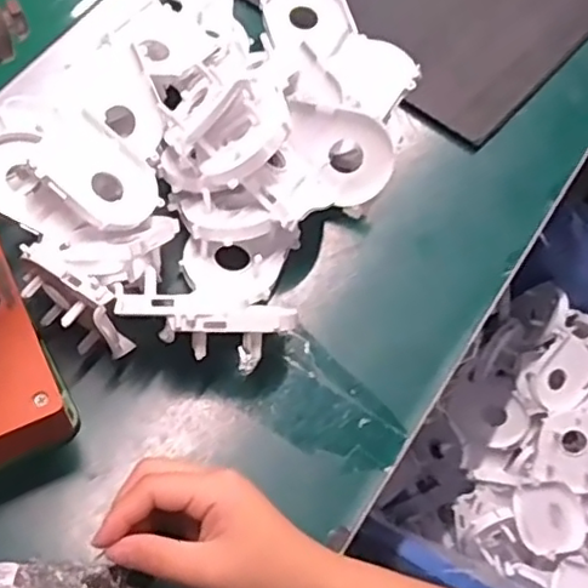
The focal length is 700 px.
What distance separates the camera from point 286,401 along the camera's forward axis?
438 mm

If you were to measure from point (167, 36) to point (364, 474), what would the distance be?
0.342m

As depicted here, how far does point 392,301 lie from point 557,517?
337 millimetres

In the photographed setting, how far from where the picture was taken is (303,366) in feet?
1.485

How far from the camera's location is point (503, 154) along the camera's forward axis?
1.800 ft

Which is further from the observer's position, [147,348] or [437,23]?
[437,23]

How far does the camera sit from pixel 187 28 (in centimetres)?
53.5

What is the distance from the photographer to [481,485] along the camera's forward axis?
28.50 inches

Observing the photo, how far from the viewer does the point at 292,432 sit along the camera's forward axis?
0.428 metres

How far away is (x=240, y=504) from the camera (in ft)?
1.108

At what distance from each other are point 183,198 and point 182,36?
136mm

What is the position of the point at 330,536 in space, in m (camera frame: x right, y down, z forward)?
(0.019, 0.138, 0.399)

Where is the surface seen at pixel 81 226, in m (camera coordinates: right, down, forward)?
(-0.139, -0.044, 0.441)

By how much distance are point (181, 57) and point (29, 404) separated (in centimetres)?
29.1

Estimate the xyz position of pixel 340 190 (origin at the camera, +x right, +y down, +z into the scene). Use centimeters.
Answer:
(2.8, -6.9, 49.6)

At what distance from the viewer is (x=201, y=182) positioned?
1.503 feet

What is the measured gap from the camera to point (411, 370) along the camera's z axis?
468mm

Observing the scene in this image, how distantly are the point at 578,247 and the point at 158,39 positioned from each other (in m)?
0.467

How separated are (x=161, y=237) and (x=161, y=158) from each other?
7.6 cm
